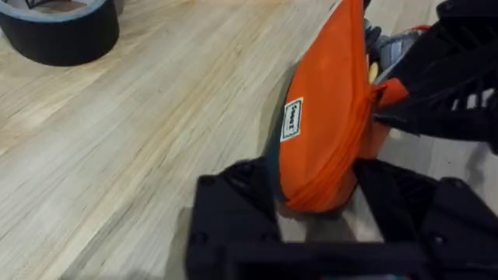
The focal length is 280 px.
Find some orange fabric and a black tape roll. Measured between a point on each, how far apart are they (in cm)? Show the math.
Orange fabric: at (339, 135), depth ≈ 18.6 cm
Black tape roll: at (66, 39), depth ≈ 22.8 cm
Offset in the image plane ≈ 22.1 cm
Depth offset = 22.8 - 18.6 = 4.2 cm
Distance = sqrt(offset in the image plane^2 + depth offset^2) = sqrt(22.1^2 + 4.2^2) = 22.5 cm
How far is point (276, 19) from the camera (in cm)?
35.4
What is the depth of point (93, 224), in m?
0.200
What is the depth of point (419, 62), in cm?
16.6
